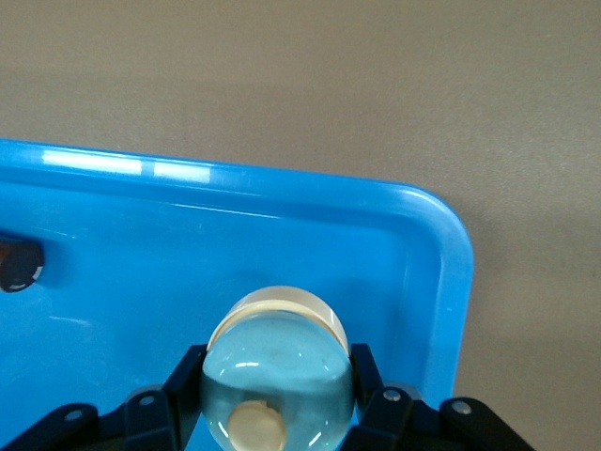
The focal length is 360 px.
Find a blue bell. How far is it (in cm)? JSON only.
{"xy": [278, 369], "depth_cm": 11.9}
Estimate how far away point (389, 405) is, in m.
0.107
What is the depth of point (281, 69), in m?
0.194
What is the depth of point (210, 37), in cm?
19.7
